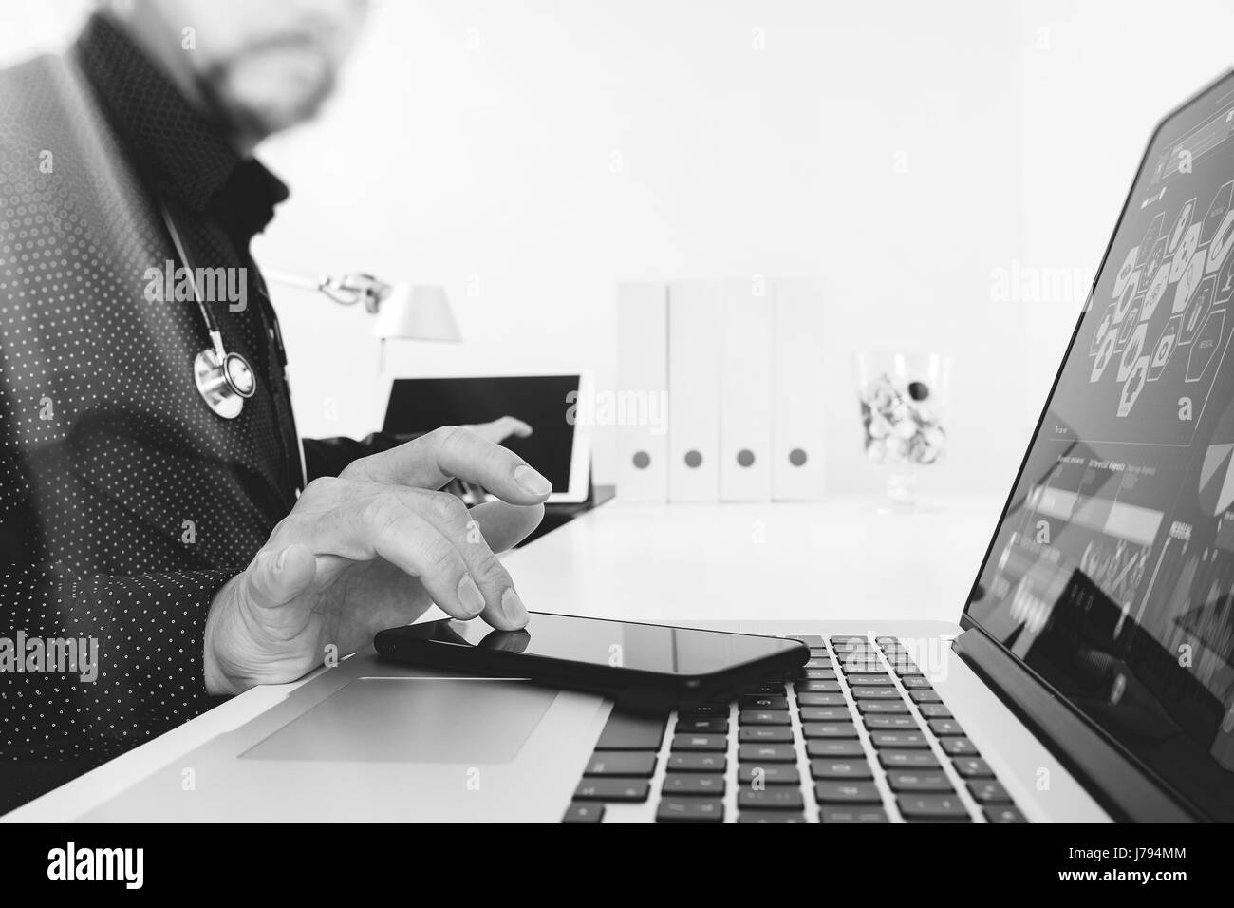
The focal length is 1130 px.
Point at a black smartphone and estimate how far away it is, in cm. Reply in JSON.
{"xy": [599, 656], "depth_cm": 37.6}
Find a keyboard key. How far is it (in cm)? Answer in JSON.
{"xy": [613, 789], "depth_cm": 29.3}
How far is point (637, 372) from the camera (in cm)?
106.0
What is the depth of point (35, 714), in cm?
49.4
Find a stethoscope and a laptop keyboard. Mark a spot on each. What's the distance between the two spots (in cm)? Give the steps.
Stethoscope: at (216, 358), depth ≈ 71.9 cm
Laptop keyboard: at (800, 750), depth ≈ 32.0 cm
Difference across the image ≈ 33.7 cm
Depth difference = 71.9 - 32.0 = 39.9 cm
Straight-line distance = sqrt(difference across the image^2 + depth difference^2) = sqrt(33.7^2 + 39.9^2) = 52.2 cm
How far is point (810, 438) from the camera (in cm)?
104.4
